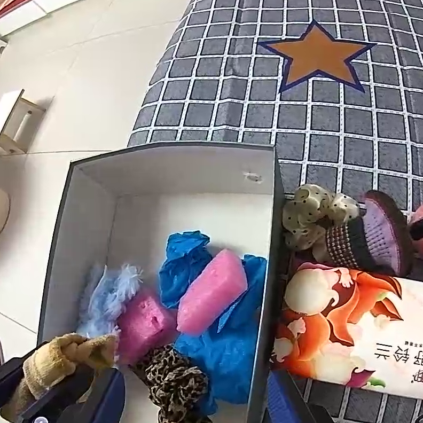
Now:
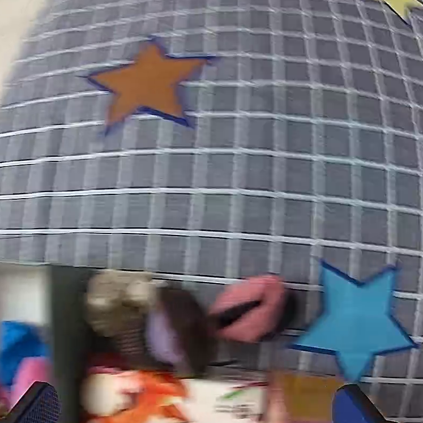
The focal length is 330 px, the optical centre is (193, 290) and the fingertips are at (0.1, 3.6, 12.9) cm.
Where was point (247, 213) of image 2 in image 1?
[420, 161]
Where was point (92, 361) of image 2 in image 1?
[297, 263]
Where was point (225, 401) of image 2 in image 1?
out of view
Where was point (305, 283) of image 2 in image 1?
out of view
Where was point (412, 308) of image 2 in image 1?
out of view
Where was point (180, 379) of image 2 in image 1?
[389, 276]
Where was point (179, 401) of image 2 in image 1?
[392, 296]
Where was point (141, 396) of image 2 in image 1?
[354, 291]
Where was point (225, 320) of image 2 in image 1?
out of view
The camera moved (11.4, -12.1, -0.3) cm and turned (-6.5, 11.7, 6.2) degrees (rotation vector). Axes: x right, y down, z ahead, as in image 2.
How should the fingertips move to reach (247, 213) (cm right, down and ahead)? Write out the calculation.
Same point in image 1: (420, 161)
Lens distortion: too large to triangulate
Depth by eye ~ 29.8 cm
Right of the camera ~ 5.0 cm
Down from the camera ~ -7.1 cm
From the fingertips = (right, down, depth) - fingertips = (5.0, -7.1, 29.8) - (0.1, 3.6, 12.9) = (4.9, -10.7, 16.9) cm
Between the fingers? no
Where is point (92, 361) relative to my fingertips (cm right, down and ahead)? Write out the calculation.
Same point in image 1: (297, 263)
Lens distortion: small
With the camera's turn undone = (297, 263) rotated by (6.5, -11.7, -6.2) degrees = (222, 219)
Disparity in y = 219 - 361 = -142 px
Pixels from centre = 219 - 290 = -71 px
Depth = (focal length * move down - pixels from centre * move ahead) / disparity = (330 * (-12.1) - (-71) * (-0.3)) / (-142) = (-3993 - 21.3) / (-142) = -4014.3 / (-142) = 28.3 cm
Right of the camera ~ -9.1 cm
Down from the camera ~ 6.4 cm
From the fingertips = (right, down, depth) - fingertips = (-9.1, 6.4, 28.3) - (0.1, 3.6, 12.9) = (-9.2, 2.8, 15.4) cm
Between the fingers? no
